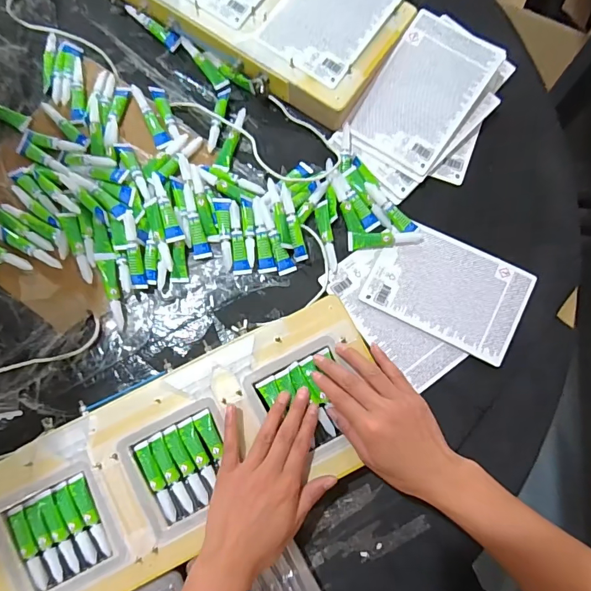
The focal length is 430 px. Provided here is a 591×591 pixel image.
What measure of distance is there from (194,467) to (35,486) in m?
0.15

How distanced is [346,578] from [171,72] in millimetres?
616

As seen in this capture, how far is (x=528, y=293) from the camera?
48.3cm

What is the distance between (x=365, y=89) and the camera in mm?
532

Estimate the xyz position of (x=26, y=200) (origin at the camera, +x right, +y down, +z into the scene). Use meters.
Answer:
(-0.302, -0.102, 0.499)

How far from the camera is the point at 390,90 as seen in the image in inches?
21.07

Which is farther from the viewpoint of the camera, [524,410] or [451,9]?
[451,9]

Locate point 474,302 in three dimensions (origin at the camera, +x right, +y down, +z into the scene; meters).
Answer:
(0.198, 0.011, 0.479)

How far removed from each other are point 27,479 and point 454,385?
17.55 inches

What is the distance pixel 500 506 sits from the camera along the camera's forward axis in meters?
0.34

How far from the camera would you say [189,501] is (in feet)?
1.30

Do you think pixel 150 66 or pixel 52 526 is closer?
pixel 52 526

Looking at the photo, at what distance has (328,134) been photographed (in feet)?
1.79

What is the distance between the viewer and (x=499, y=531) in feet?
1.06

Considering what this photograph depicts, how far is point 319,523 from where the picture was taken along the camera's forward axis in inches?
16.51

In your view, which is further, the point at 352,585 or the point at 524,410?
the point at 524,410

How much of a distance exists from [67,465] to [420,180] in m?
0.49

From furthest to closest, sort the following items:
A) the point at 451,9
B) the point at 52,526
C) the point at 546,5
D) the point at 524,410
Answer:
the point at 546,5 → the point at 451,9 → the point at 524,410 → the point at 52,526

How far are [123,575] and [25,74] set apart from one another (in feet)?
1.93

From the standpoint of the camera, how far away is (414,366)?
0.47m

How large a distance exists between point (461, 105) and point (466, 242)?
157mm

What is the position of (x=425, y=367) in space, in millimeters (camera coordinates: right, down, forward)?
(143, 81, 464)

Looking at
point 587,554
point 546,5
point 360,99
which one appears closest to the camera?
point 587,554
